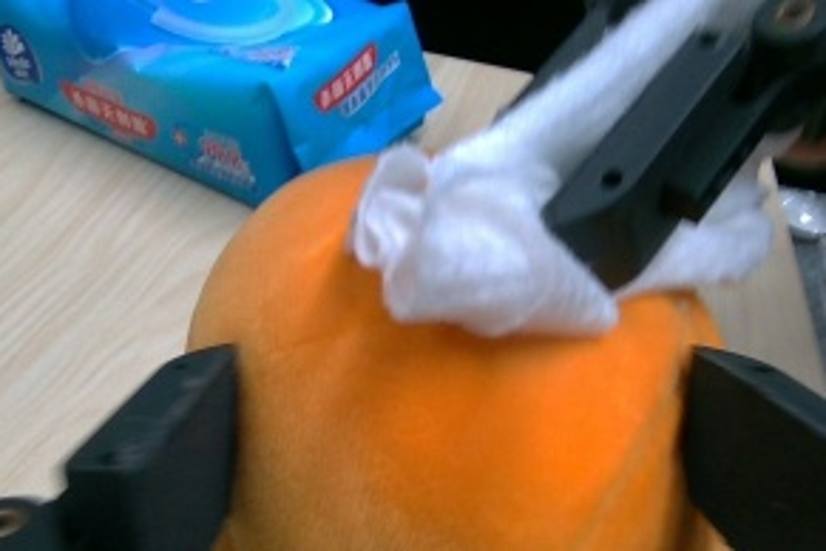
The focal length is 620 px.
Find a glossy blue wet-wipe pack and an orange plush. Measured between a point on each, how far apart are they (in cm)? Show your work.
Glossy blue wet-wipe pack: at (248, 92), depth ≈ 24.1 cm
Orange plush: at (466, 541), depth ≈ 8.6 cm
Offset in the image plane ≈ 14.4 cm
Depth offset = 24.1 − 8.6 = 15.5 cm
Distance = √(offset in the image plane² + depth offset²) = √(14.4² + 15.5²) = 21.2 cm
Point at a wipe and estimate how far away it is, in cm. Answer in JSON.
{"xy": [483, 274], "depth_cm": 7.9}
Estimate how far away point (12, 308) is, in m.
0.231
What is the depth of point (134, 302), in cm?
23.8
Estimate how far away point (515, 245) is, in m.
0.081
